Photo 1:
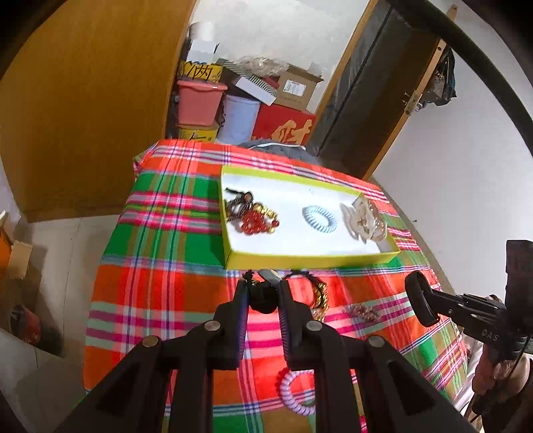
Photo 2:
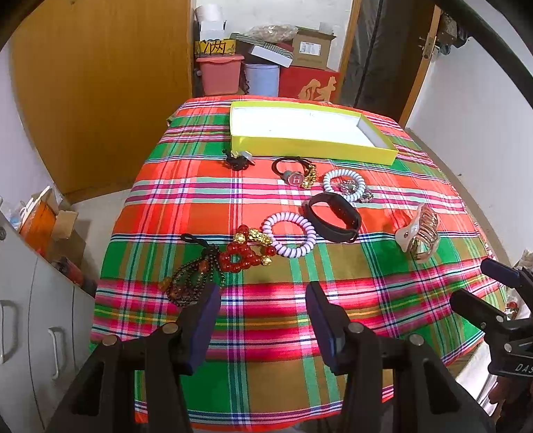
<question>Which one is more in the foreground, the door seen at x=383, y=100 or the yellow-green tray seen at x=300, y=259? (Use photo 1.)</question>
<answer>The yellow-green tray.</answer>
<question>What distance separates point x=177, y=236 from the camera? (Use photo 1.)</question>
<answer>Approximately 8.4 inches.</answer>
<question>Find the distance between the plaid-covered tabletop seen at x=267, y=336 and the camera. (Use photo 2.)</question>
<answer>Approximately 5.9 inches.</answer>
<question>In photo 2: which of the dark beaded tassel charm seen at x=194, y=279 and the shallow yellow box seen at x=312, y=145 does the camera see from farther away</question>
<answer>The shallow yellow box.</answer>
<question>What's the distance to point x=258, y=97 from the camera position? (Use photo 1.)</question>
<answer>Approximately 32.4 inches.</answer>
